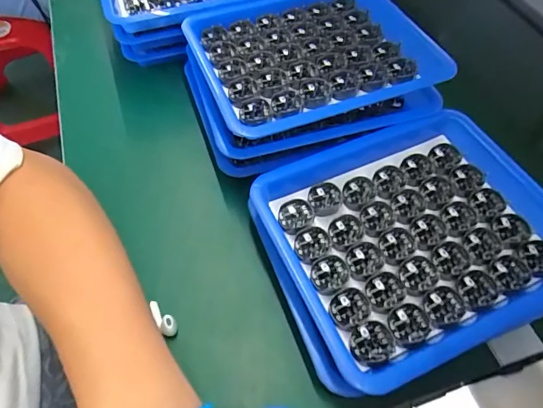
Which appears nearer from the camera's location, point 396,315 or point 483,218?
point 396,315

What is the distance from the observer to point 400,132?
0.375 m

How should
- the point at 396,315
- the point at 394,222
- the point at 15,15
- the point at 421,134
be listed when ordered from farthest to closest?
the point at 15,15, the point at 421,134, the point at 394,222, the point at 396,315

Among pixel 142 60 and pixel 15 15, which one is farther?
pixel 15 15

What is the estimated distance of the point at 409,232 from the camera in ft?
1.102

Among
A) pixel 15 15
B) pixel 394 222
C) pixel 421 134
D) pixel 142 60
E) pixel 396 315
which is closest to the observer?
pixel 396 315

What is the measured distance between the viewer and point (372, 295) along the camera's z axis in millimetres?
311

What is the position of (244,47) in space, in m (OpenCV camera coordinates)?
(-0.027, -0.154, 0.392)

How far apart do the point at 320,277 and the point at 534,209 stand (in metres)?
0.178

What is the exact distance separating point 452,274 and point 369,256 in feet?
0.198

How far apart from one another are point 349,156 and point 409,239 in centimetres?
8.5

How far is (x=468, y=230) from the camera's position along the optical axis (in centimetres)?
33.9

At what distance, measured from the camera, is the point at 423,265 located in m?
0.322

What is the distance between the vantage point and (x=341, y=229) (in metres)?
0.335

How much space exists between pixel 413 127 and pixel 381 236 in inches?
4.44

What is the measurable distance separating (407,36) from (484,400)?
1.008 ft

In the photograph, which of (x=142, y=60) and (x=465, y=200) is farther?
(x=142, y=60)

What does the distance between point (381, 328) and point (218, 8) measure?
32.9 centimetres

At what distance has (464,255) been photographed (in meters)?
0.328

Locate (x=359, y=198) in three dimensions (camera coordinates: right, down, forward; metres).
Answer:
(0.072, -0.006, 0.349)

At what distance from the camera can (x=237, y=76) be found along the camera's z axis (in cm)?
37.5

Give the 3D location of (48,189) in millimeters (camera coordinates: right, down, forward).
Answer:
(-164, -11, 293)

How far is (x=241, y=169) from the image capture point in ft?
1.237
